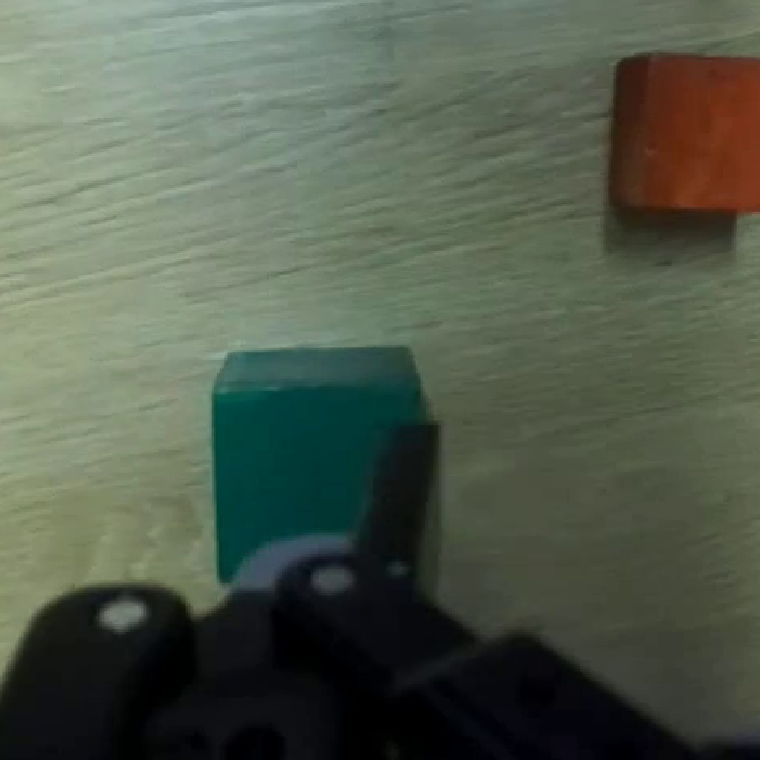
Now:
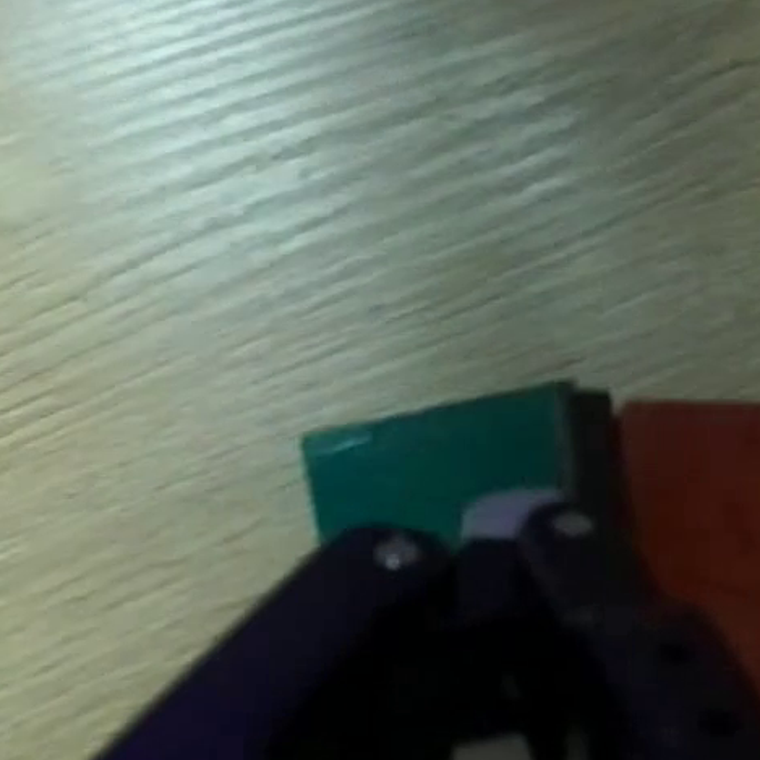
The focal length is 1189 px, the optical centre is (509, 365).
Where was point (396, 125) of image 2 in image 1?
[335, 108]
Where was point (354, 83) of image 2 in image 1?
[309, 65]
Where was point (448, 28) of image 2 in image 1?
[392, 33]
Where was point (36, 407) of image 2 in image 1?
[12, 281]
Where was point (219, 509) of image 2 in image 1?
[146, 384]
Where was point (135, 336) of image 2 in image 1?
[98, 239]
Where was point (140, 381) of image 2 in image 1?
[97, 276]
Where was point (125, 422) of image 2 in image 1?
[82, 305]
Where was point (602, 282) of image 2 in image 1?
[473, 266]
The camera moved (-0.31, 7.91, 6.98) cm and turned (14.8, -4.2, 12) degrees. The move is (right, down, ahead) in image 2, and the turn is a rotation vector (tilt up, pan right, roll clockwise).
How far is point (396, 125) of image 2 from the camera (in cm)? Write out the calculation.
In image 1: (335, 108)
Lens distortion: small
With the camera's turn undone = (335, 108) rotated by (-14.8, 4.2, -12) degrees = (409, 449)
Parallax in y = 449 - 125 = 324 px
Pixels from centre = 449 - 365 = 84 px
Depth = (focal length × move down - pixels from centre × move ahead) / parallax = (1189 × 7.91 - 84 × 6.98) / 324 = (9404.99 - 586.32) / 324 = 8818.67 / 324 = 27.2 cm
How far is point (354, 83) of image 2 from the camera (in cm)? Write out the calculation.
In image 1: (309, 65)
Lens distortion: small
With the camera's turn undone = (309, 65) rotated by (-14.8, 4.2, -12) degrees = (377, 415)
Parallax in y = 415 - 83 = 332 px
Pixels from centre = 415 - 365 = 50 px
Depth = (focal length × move down - pixels from centre × move ahead) / parallax = (1189 × 7.91 - 50 × 6.98) / 332 = (9404.99 - 349) / 332 = 9055.99 / 332 = 27.3 cm
